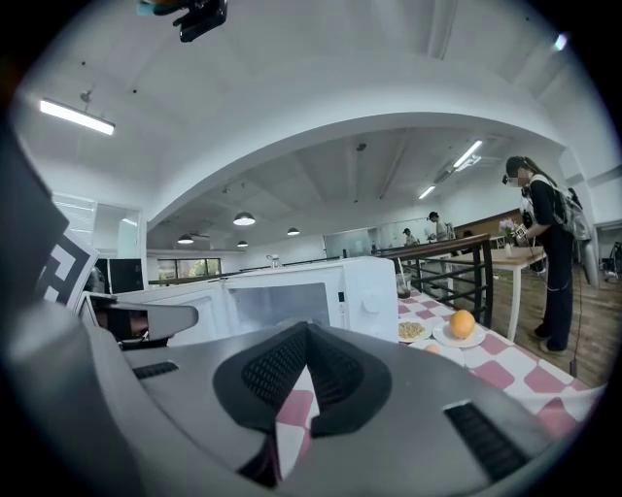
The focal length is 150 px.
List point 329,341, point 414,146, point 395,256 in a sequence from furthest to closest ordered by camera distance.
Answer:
point 414,146 > point 395,256 > point 329,341

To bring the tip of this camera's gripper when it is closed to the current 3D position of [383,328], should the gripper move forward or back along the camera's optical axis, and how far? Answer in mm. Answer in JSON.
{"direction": "forward", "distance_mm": 133}

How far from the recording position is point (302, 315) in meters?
0.56

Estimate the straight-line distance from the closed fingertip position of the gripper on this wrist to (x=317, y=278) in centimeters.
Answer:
20.3

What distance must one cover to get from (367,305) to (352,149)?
314.0 centimetres

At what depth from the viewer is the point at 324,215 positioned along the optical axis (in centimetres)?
461.5

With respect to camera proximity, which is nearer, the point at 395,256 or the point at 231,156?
the point at 395,256

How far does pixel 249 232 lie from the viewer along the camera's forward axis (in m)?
5.00

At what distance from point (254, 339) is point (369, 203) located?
192.27 inches

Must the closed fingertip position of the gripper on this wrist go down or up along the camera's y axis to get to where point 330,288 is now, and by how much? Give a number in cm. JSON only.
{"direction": "down", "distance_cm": 3.5}

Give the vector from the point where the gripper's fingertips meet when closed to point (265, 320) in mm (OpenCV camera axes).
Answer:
(-165, 234, 413)

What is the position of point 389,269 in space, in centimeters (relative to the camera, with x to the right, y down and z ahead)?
(14.2, 4.0, 24.2)

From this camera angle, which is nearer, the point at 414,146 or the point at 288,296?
the point at 288,296

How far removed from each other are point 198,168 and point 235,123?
71.7 centimetres

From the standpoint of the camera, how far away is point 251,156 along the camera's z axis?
1.31 metres

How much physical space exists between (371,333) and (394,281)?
108 millimetres

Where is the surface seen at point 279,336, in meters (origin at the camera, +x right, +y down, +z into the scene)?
(-0.018, 0.054, 0.079)

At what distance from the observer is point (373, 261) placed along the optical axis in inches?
9.84

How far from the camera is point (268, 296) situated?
0.59 m

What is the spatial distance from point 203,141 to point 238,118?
59.3cm

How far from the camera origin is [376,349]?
60 mm

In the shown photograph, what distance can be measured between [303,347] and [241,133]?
1932mm

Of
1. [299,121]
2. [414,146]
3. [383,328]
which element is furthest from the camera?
[414,146]

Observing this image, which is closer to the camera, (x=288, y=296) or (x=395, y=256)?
(x=288, y=296)

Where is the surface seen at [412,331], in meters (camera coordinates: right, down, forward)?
(0.320, 0.264, 0.364)

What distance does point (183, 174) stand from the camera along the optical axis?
60.16 inches

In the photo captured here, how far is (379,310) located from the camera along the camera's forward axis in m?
0.24
